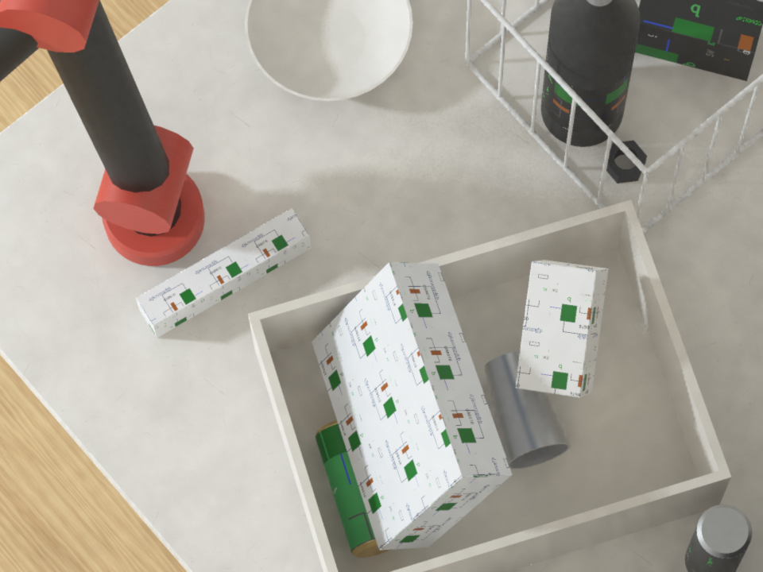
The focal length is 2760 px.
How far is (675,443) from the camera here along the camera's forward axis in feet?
9.20

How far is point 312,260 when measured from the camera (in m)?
2.88

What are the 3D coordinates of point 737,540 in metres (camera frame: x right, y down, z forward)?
(0.340, 0.243, 2.639)

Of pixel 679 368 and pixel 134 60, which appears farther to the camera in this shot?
pixel 134 60

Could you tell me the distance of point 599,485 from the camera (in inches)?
109.94

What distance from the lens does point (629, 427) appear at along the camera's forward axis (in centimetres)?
281.1

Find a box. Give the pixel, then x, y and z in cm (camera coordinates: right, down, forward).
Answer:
[224,272], at (-16.1, -1.3, 282.9)

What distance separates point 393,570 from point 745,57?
64.8 centimetres

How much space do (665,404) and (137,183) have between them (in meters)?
0.58

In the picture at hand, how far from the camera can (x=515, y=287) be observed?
9.384 ft

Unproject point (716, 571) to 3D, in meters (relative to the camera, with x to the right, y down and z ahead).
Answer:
(0.327, 0.279, 2.693)

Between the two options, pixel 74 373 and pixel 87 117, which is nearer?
pixel 87 117

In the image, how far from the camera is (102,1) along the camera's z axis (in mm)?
3905

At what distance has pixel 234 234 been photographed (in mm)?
2886

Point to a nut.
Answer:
(625, 173)

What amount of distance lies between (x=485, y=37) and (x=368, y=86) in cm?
14.8

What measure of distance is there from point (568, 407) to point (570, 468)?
0.06 m

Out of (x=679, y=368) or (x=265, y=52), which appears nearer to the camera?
(x=679, y=368)

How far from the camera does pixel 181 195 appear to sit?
2863 millimetres
